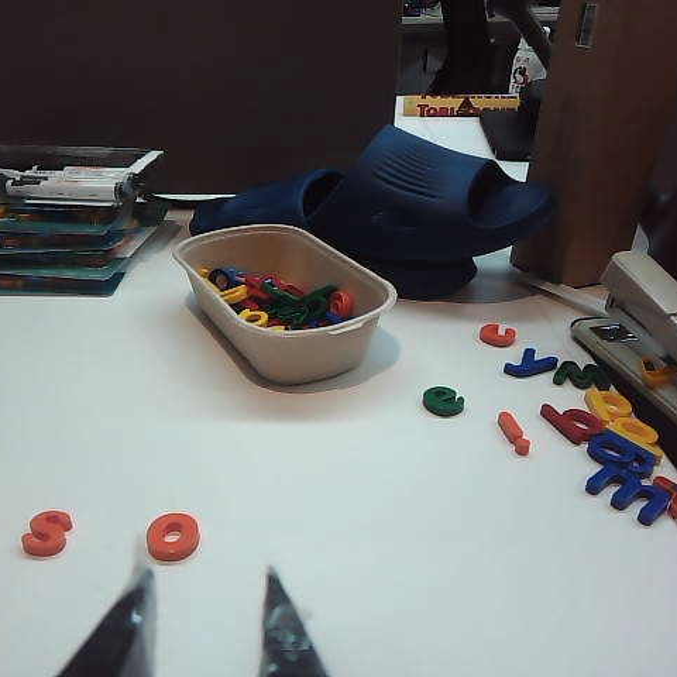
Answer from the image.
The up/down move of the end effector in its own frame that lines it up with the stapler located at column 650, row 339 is 12.9 cm down.
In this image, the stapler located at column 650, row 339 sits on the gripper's right.
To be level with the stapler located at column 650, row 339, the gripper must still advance 28.3 cm.
